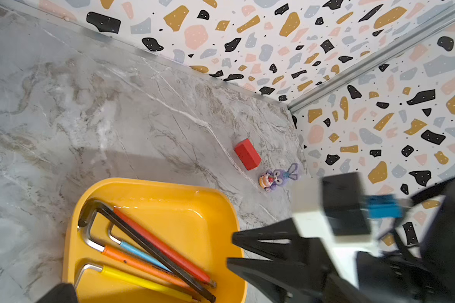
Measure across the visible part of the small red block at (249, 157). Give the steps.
Actual size ≈ 6.3 cm
Endpoints: (239, 142), (256, 167)
Apparent size = √((256 - 239)² + (167 - 142)²) = 30 px
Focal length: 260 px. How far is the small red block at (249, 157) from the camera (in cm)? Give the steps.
Depth = focal length · actual size / apparent size = 260 · 6.3 / 30 = 54.6 cm
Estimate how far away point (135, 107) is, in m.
0.43
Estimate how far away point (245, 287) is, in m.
0.36
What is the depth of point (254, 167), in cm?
59.1
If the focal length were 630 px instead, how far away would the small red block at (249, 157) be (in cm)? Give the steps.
Depth = focal length · actual size / apparent size = 630 · 6.3 / 30 = 132.3 cm
